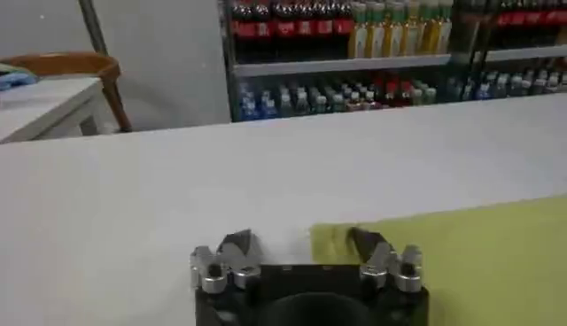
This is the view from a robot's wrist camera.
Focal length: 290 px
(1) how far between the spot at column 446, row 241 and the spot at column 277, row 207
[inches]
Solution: roughly 5.4 in
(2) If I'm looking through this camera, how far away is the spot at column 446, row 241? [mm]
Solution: It's 221 mm away.
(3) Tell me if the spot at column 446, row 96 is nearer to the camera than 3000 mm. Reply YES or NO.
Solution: YES
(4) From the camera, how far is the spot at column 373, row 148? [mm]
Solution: The depth is 352 mm.
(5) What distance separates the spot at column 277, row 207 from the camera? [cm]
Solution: About 26.0 cm from the camera.
